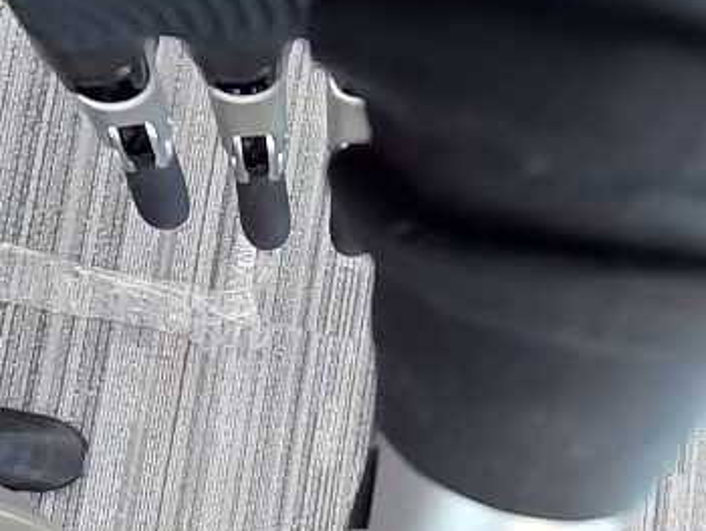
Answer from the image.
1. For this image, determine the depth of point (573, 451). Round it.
The depth is 6 centimetres.
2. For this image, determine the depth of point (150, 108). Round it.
The depth is 14 centimetres.
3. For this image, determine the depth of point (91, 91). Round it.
The depth is 13 centimetres.
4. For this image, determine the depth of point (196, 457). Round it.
The depth is 57 centimetres.
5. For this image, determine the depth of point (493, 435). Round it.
The depth is 6 centimetres.
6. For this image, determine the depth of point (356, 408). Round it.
The depth is 64 centimetres.
